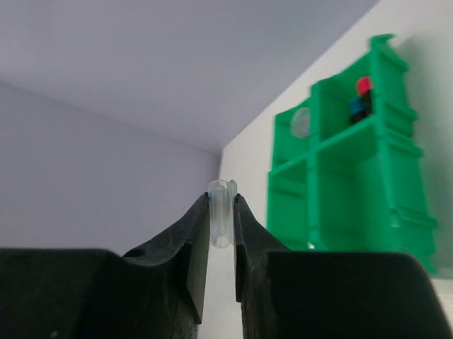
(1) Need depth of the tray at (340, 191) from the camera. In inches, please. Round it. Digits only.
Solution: 16
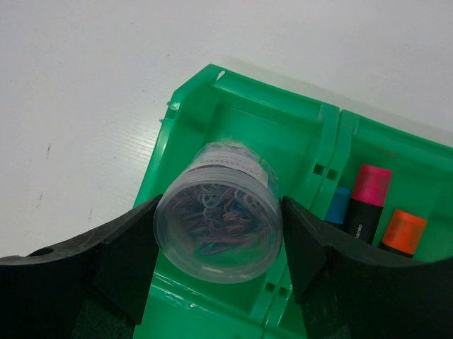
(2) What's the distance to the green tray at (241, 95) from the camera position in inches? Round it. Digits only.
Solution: 9
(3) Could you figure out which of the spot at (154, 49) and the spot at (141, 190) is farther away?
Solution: spot at (154, 49)
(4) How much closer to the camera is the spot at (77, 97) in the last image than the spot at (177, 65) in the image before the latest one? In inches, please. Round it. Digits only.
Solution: 16
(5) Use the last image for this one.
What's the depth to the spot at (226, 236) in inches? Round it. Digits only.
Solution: 5
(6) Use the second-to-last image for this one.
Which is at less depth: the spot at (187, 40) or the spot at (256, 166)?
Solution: spot at (187, 40)
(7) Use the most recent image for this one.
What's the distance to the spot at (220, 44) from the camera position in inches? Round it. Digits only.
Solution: 11
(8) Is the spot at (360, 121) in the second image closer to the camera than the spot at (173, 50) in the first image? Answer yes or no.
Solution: Yes.
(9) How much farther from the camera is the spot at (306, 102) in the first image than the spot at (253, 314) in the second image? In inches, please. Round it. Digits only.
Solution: 14
